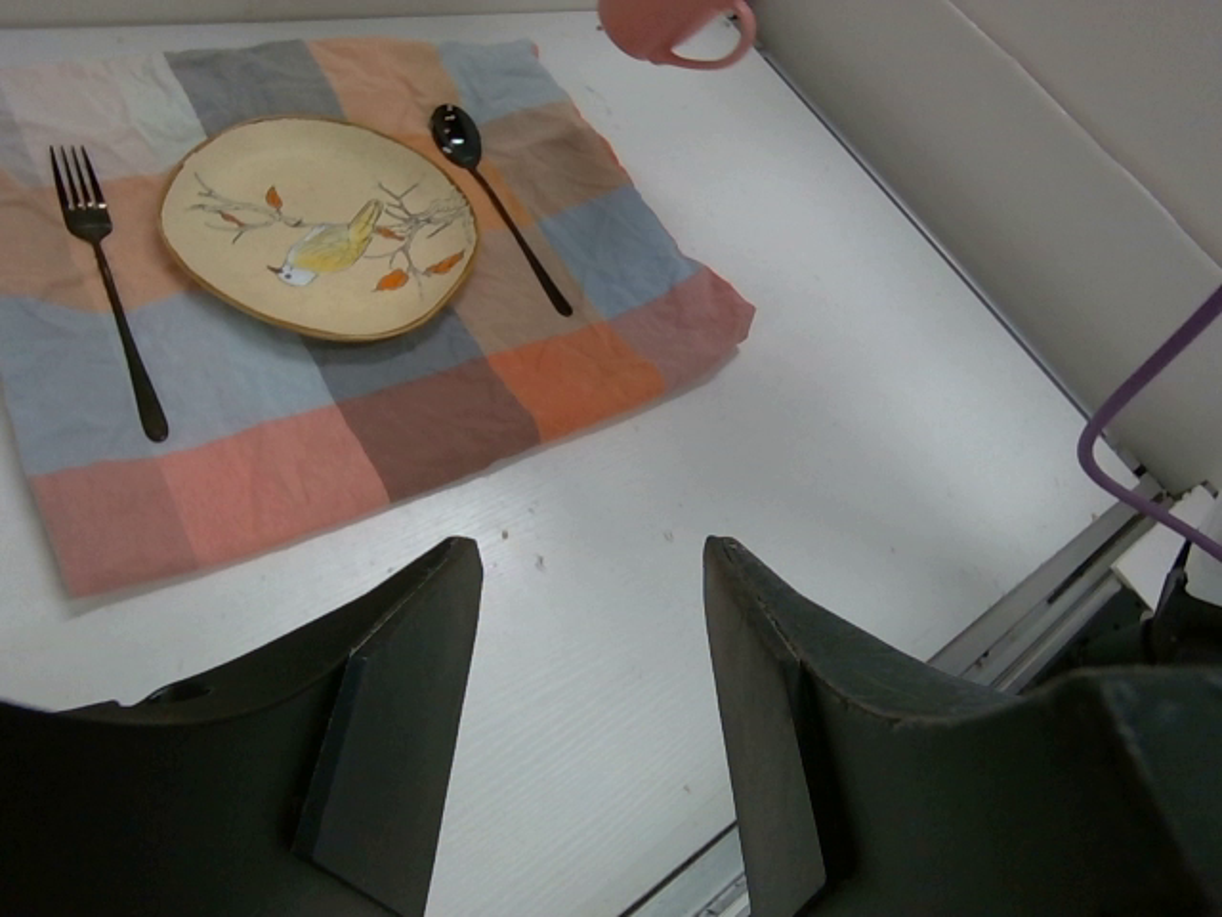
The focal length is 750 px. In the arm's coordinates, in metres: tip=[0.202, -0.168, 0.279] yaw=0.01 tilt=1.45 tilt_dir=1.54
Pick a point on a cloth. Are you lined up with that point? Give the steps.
Cloth: pixel (298, 434)
Where the gripper would land if lowered vertically: (434, 780)
Offset right in the image ≈ -0.101 m
Offset up in the image ≈ 0.182 m
Image right, in the arm's axes = (cos(yaw), sin(yaw)) = (cos(0.01), sin(0.01)) = (1.000, 0.010)
Image up, in the arm's axes = (-sin(yaw), cos(yaw)) = (-0.010, 1.000)
Move = offset right · image right + offset up · image up = -0.101 · (1.000, 0.010) + 0.182 · (-0.010, 1.000) = (-0.103, 0.181) m
Target = tip + move = (0.202, -0.168) + (-0.103, 0.181) = (0.099, 0.013) m
Length of the move = √((-0.103)² + 0.181²) = 0.208 m
Lined up (within 0.02 m)? 0.208 ≥ 0.02, so no
